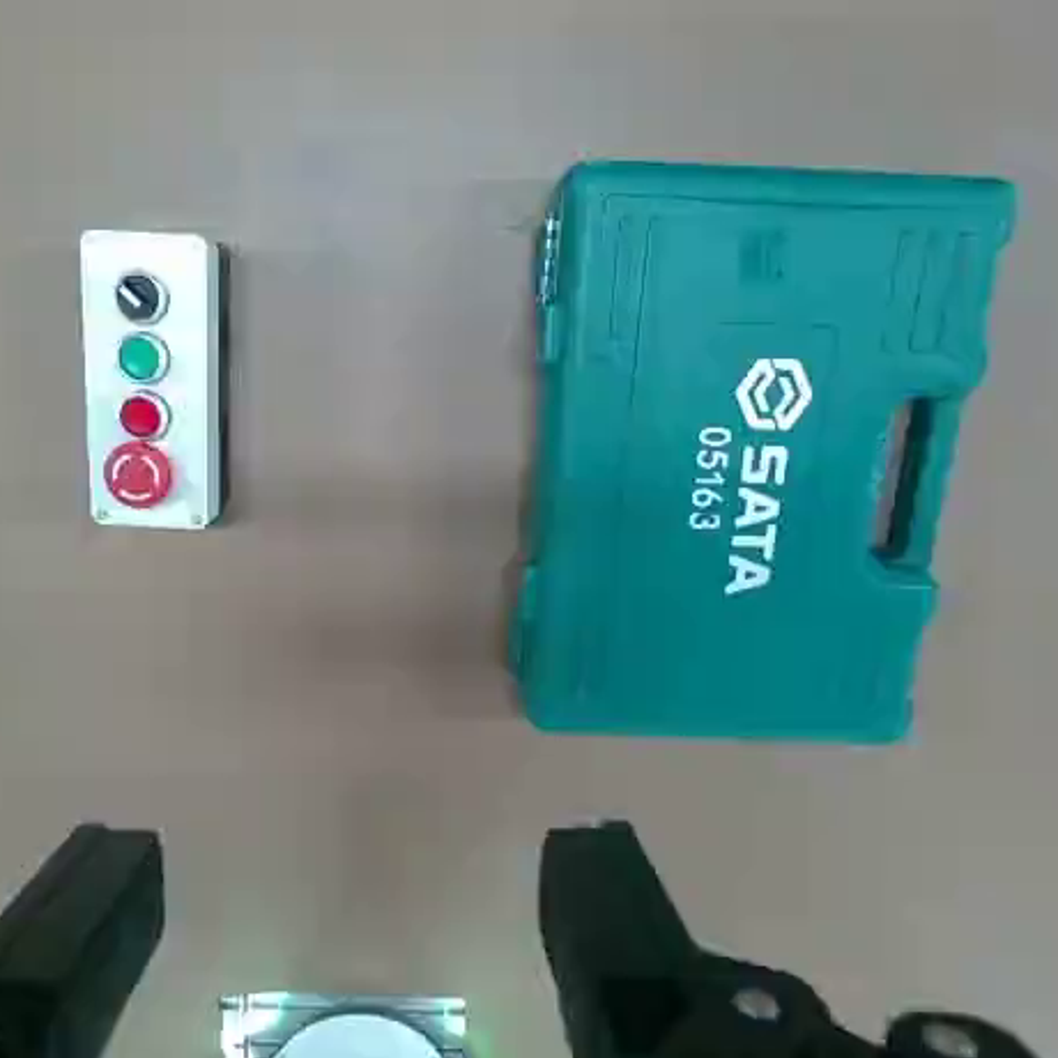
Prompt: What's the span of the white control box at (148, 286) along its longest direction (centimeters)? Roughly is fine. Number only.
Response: 17

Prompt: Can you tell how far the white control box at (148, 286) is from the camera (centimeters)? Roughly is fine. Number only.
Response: 49

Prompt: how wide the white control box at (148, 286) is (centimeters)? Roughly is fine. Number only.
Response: 8

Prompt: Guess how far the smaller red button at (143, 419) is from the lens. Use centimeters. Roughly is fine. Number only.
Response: 51

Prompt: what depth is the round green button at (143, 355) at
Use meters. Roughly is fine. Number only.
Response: 0.50

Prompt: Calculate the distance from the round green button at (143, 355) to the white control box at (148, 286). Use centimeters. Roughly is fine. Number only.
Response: 4

